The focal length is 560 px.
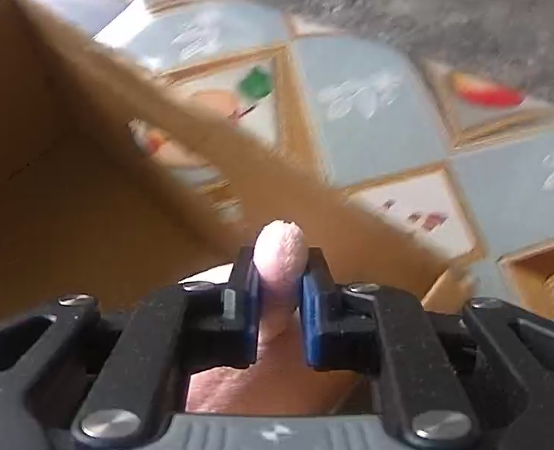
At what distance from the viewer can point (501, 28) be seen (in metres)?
1.135

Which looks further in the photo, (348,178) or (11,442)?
(348,178)

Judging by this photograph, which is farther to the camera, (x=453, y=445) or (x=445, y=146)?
(x=445, y=146)

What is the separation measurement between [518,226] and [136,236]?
0.215 m

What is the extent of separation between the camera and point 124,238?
30.7cm

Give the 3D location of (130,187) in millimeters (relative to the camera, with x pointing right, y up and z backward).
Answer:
(-87, 21, -326)

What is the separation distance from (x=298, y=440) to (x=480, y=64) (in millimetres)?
1157

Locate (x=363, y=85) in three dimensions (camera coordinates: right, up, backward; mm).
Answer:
(61, 97, -379)

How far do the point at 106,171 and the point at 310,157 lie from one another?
0.418 feet

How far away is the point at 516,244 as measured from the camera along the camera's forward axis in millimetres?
294

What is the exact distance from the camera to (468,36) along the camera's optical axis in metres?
1.131

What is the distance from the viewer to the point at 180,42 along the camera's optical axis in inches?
16.98

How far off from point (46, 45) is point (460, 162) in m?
0.255

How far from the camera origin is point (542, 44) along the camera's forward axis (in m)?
1.095

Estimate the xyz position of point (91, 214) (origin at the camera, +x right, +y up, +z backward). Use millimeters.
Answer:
(-109, 4, -319)

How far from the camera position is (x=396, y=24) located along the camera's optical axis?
3.850ft

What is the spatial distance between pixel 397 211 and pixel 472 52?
0.928 metres

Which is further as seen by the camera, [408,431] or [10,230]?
[10,230]

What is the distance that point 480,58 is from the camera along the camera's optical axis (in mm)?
1091

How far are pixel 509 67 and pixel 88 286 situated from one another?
3.391 ft

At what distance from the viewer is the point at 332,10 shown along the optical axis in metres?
1.226
